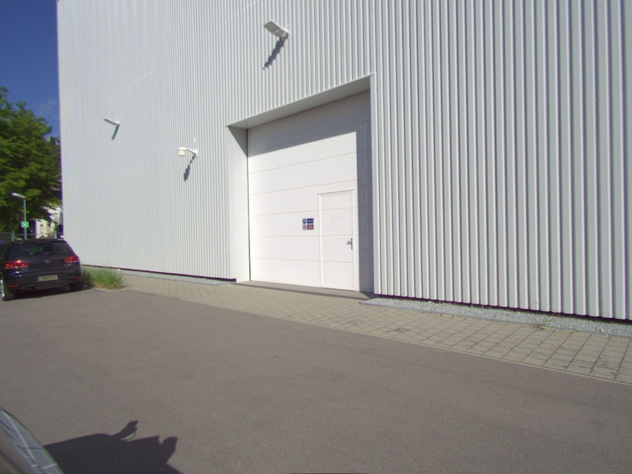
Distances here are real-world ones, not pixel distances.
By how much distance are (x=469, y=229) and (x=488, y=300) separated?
1137mm

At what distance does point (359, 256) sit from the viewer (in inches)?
346

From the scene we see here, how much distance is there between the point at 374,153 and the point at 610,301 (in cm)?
450

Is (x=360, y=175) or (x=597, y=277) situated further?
(x=360, y=175)

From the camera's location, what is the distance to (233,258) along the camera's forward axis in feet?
37.0

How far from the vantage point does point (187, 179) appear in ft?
42.0

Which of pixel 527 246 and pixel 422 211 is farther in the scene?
pixel 422 211

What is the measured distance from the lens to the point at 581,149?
5263mm

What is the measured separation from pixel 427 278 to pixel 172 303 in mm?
5466

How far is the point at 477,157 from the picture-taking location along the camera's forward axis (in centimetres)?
629

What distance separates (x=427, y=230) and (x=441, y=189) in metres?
0.73

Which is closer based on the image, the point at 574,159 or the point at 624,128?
the point at 624,128

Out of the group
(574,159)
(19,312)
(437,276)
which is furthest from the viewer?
(19,312)

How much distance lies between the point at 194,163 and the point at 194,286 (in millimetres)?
3843

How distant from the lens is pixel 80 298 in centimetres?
1000

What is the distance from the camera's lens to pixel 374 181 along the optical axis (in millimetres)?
7690

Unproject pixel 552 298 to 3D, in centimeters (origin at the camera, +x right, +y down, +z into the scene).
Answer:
(341, 85, 555)

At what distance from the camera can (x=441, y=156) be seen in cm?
671

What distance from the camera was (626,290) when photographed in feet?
16.3

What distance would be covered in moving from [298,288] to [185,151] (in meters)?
5.55

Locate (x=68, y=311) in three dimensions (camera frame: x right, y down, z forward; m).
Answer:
(-5.08, 1.50, 8.31)

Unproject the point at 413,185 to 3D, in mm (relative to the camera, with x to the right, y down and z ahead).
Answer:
(1779, -916, 7128)

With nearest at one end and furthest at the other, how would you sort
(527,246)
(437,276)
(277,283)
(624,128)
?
(624,128)
(527,246)
(437,276)
(277,283)
